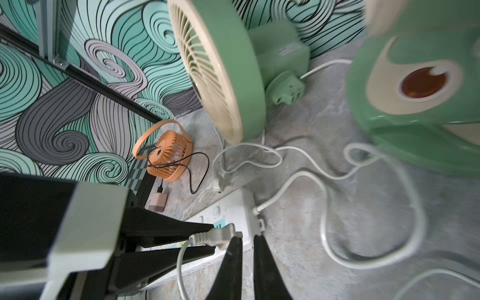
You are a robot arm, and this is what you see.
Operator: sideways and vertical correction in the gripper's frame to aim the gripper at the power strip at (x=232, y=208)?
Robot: 2 centimetres to the left, then 10 centimetres down
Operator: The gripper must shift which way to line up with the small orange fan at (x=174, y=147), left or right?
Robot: Left
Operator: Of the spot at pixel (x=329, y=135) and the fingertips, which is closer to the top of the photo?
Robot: The spot at pixel (x=329, y=135)
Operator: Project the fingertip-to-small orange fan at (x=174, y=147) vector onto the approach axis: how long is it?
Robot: ~34 centimetres
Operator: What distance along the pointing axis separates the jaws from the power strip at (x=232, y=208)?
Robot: ~13 centimetres
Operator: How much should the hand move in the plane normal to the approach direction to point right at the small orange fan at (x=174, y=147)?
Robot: 19 centimetres to the left, then 11 centimetres down
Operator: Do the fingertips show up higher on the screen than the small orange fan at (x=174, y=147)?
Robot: No
